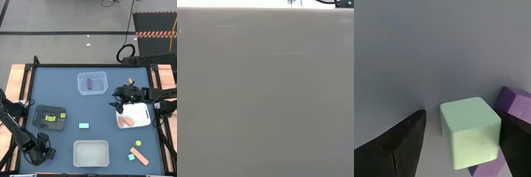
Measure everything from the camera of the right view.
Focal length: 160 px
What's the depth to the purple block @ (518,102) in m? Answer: Around 0.109 metres.
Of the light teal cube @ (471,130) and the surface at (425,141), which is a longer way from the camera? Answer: The surface at (425,141).
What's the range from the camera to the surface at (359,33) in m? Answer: Around 0.078 metres.
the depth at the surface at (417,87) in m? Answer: Around 0.100 metres.
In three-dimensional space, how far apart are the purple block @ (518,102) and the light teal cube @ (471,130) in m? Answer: Around 0.046 metres.
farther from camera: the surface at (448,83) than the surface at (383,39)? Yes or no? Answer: Yes.
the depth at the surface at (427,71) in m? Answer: Around 0.097 metres.
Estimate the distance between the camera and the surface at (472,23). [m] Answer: Around 0.091 metres.
